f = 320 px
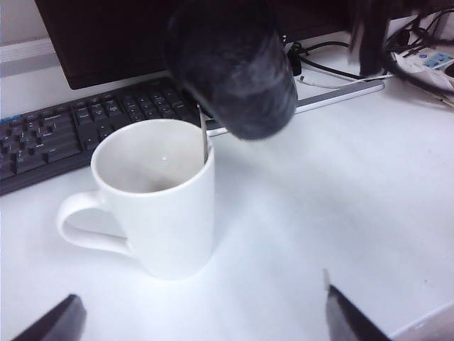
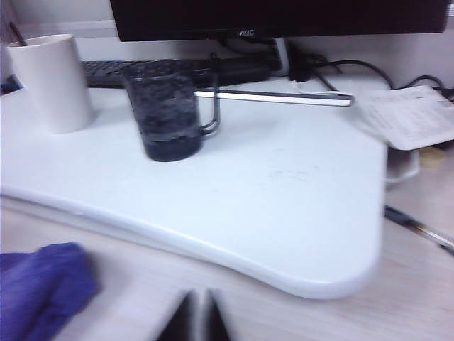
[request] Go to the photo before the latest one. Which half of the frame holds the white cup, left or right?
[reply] left
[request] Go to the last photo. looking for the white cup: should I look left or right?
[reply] left
